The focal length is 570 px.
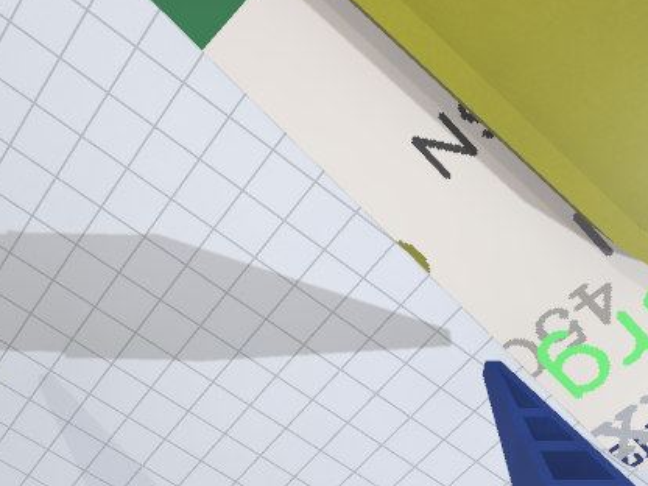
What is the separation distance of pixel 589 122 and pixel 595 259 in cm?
3.1

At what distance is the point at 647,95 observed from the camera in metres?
0.11

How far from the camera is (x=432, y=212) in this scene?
0.12m

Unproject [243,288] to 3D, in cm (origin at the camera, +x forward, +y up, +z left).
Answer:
(12.6, -1.0, 1.8)

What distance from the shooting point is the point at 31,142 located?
0.11 meters

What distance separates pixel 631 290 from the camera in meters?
0.12

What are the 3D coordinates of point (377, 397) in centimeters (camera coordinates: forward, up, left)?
(13.6, -3.7, -1.3)

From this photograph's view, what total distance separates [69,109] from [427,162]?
0.237 ft

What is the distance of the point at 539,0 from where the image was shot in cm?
10.1

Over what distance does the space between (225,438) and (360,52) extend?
9.6cm

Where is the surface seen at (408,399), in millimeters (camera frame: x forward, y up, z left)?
(136, -37, -20)

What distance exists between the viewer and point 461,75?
9.7 cm

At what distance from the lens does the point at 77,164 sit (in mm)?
116

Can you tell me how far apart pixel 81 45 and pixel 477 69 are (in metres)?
0.07

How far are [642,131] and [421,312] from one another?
0.06 meters

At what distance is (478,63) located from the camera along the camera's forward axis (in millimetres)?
105

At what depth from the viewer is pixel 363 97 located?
0.361 feet

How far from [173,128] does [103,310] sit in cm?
4.6
